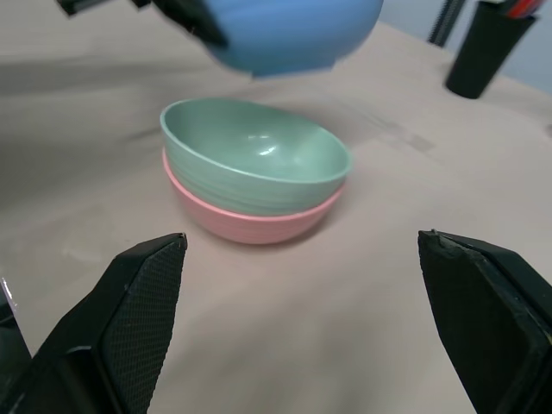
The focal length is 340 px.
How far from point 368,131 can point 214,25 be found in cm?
24.6

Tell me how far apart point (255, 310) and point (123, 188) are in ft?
0.506

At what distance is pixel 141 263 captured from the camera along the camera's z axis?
74 millimetres

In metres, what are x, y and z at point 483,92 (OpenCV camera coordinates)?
(0.335, -0.180, 0.532)

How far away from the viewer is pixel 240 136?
307 mm

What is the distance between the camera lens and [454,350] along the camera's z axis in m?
0.079

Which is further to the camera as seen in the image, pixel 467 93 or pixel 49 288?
pixel 467 93

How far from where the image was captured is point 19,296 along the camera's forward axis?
0.692ft

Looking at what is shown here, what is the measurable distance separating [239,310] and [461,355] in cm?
15.8

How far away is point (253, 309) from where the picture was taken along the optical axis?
22.0cm

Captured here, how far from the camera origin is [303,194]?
216 millimetres

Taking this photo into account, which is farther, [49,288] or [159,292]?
[49,288]

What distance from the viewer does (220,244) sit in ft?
0.829

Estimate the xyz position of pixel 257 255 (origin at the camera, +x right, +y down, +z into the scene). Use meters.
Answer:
(-0.010, 0.036, 0.250)

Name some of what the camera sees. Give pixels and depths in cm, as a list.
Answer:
- pink bowl [250,219]: 21.8 cm

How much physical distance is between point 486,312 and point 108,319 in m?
0.072

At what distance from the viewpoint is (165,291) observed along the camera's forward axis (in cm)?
8.3

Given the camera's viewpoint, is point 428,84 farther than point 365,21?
Yes
